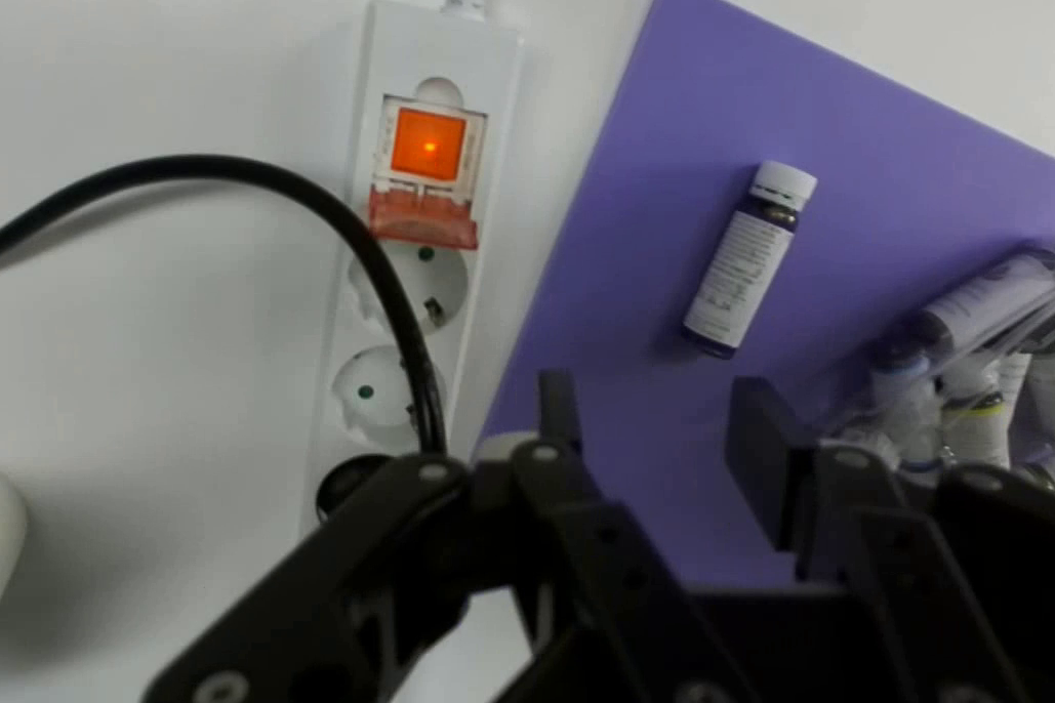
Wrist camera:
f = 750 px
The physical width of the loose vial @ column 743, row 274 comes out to 25 mm.
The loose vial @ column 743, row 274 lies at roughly 292 mm from the camera.
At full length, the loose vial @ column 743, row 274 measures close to 76 mm.
